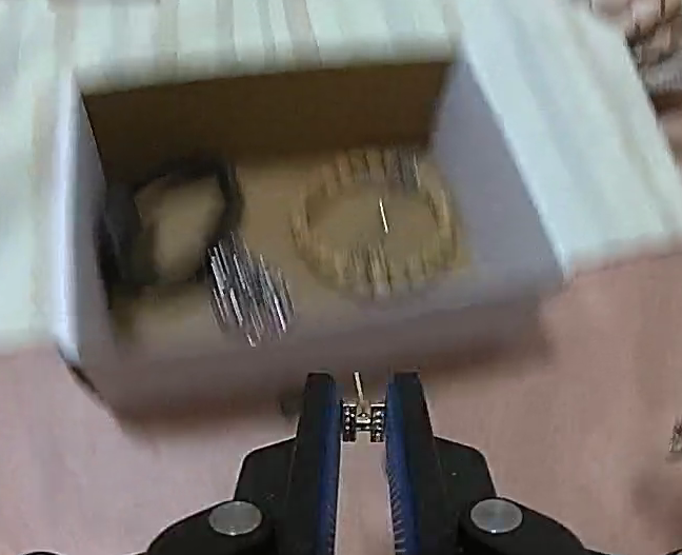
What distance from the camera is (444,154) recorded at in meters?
0.314

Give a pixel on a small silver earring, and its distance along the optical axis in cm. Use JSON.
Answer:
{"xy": [362, 419], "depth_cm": 13.6}

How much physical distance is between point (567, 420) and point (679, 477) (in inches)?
2.59

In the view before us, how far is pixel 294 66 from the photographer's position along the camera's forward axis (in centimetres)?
26.4

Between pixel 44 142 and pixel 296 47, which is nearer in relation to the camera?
pixel 44 142

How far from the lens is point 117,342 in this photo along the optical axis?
262 millimetres

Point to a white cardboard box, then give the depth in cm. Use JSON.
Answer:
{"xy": [312, 351], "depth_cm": 23.1}

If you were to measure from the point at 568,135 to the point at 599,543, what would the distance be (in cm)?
22.5

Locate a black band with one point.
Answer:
(169, 219)

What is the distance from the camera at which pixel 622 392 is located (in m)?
0.283

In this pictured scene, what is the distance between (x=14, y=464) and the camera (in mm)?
234

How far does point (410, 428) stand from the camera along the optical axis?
10.6cm

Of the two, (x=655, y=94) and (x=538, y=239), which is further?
(x=655, y=94)

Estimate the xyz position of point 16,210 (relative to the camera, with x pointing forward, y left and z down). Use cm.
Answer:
(28.0, 15.6, -3.0)

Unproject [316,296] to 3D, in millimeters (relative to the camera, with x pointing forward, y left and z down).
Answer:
(286, 11, 8)

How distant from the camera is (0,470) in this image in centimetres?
23.2

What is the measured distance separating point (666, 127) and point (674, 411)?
1.861ft

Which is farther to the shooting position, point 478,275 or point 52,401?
point 478,275

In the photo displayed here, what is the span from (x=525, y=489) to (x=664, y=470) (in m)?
0.073

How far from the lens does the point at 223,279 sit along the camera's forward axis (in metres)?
0.279

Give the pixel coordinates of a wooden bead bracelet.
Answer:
(380, 235)
